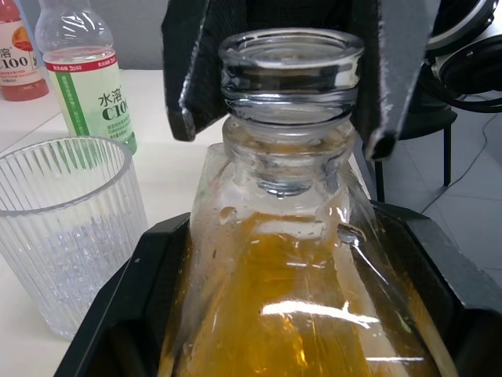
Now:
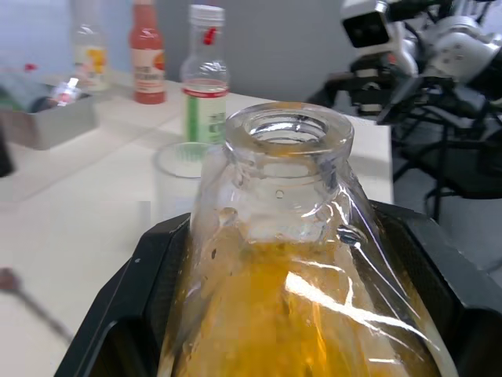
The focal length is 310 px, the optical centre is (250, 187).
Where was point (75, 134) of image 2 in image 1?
out of view
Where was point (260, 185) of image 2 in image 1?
moved
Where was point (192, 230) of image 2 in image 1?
on the gripper
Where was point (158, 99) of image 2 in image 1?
[35, 92]
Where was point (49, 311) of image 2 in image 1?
out of view
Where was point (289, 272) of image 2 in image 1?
moved
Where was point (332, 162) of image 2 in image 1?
moved
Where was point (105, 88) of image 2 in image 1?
out of view
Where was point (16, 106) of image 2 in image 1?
out of view
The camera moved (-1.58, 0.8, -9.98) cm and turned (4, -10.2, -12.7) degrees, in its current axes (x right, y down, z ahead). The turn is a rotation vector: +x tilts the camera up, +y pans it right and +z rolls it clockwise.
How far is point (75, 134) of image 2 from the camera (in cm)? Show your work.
Same point in image 1: out of view, so can't triangulate
Depth by eye ~ 46.4 cm
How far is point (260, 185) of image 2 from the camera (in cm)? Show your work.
Same point in image 1: it moved, so can't triangulate
Depth by eye ~ 8.0 cm
